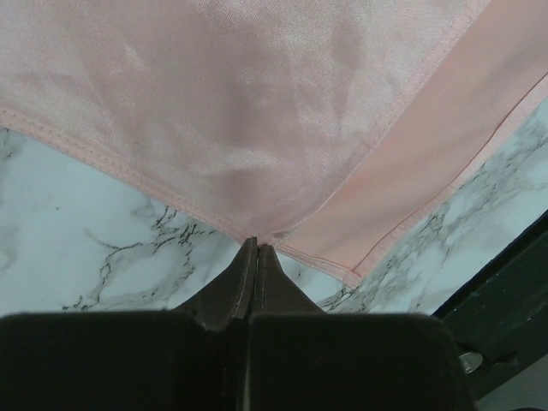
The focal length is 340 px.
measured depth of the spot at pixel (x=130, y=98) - 13.7 centimeters
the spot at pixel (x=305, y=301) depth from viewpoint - 8.4 centimeters
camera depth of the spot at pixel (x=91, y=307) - 19.1 centimeters
